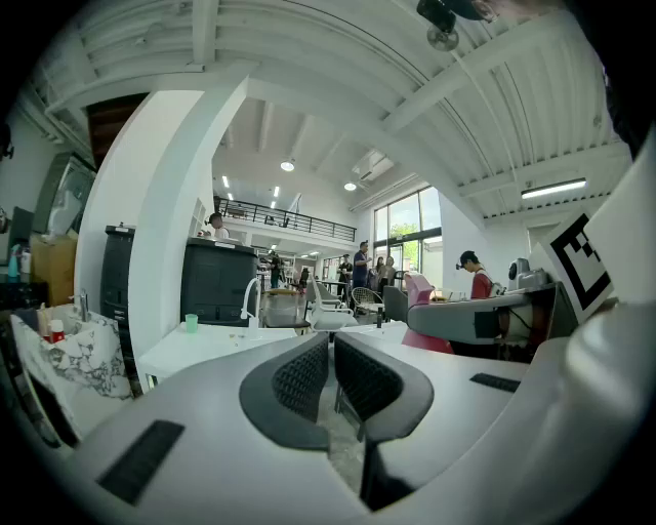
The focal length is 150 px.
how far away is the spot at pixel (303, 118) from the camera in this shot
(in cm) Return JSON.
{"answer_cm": 384}
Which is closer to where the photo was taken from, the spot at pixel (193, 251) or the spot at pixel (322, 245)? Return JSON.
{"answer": "spot at pixel (193, 251)"}
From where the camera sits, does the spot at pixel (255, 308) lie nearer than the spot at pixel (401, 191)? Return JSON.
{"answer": true}
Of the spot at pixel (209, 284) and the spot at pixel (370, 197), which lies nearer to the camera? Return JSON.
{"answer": "spot at pixel (209, 284)"}
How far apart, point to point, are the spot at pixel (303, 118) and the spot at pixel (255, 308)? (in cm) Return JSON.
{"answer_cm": 560}
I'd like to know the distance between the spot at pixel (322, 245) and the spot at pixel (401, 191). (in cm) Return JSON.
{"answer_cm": 411}
